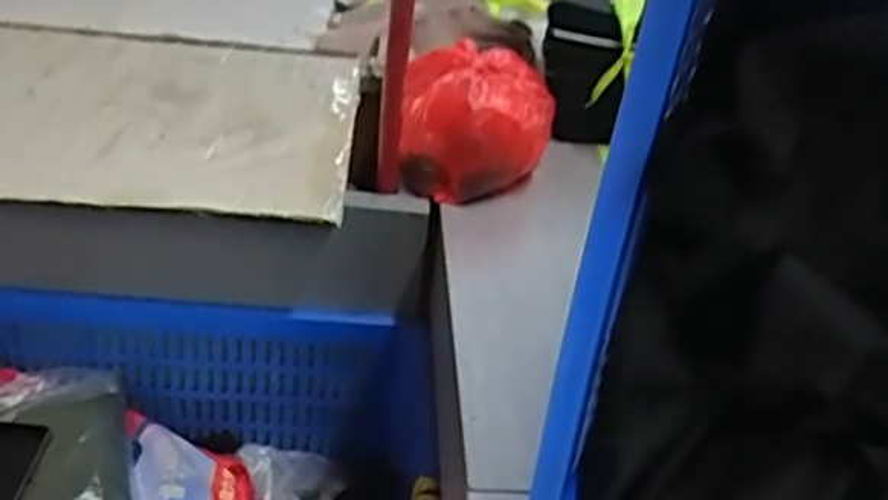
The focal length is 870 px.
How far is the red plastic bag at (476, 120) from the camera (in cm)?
97.4
